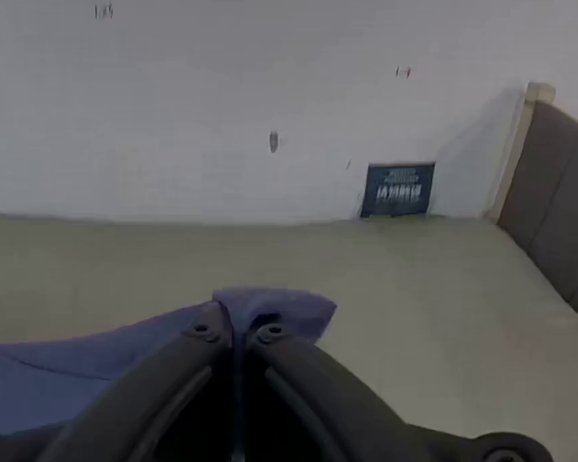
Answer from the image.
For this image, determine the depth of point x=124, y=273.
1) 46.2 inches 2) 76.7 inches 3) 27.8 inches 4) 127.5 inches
3
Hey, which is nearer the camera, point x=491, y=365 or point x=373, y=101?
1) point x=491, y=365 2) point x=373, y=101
1
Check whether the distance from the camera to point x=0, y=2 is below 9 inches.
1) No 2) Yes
1
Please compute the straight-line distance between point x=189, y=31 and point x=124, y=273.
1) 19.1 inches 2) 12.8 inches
1
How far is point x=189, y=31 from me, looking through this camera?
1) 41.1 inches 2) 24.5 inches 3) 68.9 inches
2
